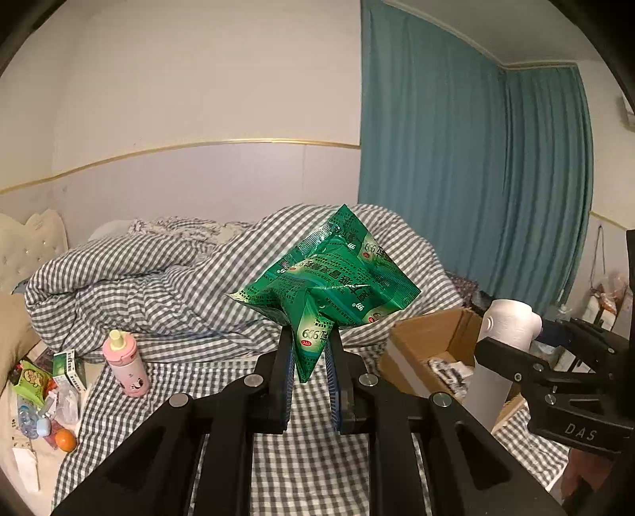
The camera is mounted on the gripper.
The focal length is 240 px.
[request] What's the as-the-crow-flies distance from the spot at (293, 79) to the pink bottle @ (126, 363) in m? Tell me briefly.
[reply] Just about 1.415 meters.
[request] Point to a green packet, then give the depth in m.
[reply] (329, 273), 0.104 meters
